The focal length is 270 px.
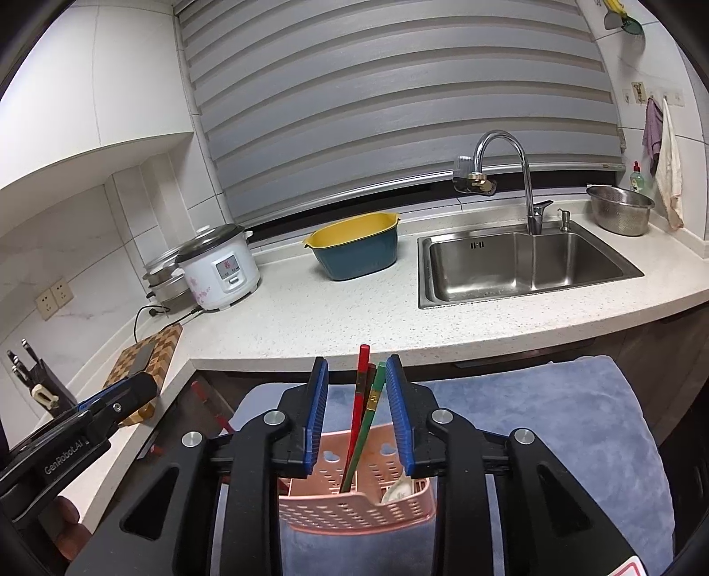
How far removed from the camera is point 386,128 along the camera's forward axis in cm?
79.9

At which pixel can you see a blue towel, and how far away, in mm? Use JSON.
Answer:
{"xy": [554, 421], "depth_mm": 276}

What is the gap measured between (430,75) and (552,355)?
34.98 inches

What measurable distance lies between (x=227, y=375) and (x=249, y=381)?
71 mm

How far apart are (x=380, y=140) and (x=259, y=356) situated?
0.773 m

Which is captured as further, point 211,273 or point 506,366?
point 211,273

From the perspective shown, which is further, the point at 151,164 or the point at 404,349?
the point at 151,164

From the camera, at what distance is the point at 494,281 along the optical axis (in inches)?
33.31

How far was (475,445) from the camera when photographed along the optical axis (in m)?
0.067

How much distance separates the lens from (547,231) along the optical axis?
0.718 metres

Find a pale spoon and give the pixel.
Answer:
[397,490]

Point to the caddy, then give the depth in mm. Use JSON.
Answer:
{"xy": [355, 505], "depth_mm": 183}

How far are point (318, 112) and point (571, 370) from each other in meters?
1.021

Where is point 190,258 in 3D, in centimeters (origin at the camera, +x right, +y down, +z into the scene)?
(-49.4, -11.7, 70.7)

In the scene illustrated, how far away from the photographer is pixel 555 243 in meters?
0.706

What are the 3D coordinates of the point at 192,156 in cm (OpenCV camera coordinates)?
(-69.7, -60.5, 90.8)

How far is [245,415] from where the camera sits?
0.475 m

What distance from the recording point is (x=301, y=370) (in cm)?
51.7

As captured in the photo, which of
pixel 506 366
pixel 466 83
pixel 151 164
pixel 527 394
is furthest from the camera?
pixel 151 164

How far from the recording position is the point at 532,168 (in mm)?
746
